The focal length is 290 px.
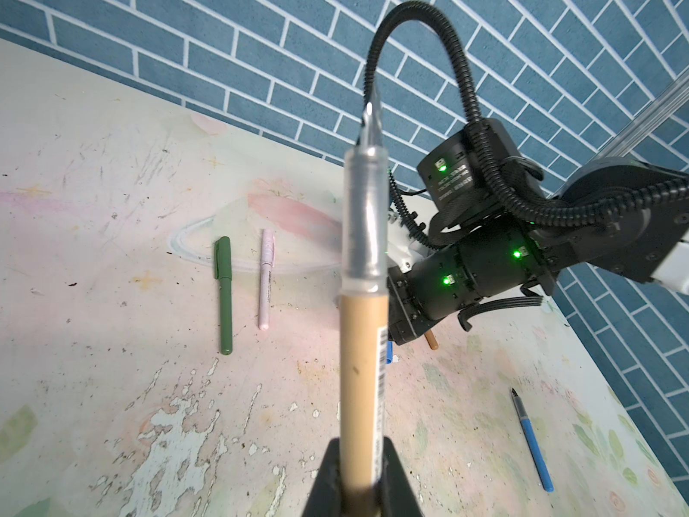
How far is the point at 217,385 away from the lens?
0.261m

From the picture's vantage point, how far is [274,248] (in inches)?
15.16

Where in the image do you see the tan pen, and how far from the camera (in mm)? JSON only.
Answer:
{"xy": [363, 349], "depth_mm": 62}

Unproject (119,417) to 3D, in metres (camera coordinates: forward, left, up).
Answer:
(0.220, 0.170, -0.113)

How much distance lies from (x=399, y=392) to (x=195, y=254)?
0.280 metres

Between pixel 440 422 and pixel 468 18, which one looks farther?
pixel 468 18

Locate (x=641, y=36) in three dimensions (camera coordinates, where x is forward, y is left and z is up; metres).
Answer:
(0.535, -0.540, 0.374)

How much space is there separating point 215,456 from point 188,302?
0.458 feet

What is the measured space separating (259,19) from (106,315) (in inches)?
16.37

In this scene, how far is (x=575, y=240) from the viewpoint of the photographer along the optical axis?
16.9 cm

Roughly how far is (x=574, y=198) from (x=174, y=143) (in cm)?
47.9

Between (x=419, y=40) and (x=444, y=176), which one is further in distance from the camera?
(x=419, y=40)

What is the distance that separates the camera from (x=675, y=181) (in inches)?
5.63

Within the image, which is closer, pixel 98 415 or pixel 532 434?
pixel 98 415

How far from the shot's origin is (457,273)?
0.731ft

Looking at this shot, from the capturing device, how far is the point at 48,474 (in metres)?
0.187

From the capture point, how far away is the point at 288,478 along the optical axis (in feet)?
0.775

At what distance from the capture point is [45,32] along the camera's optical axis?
430 millimetres
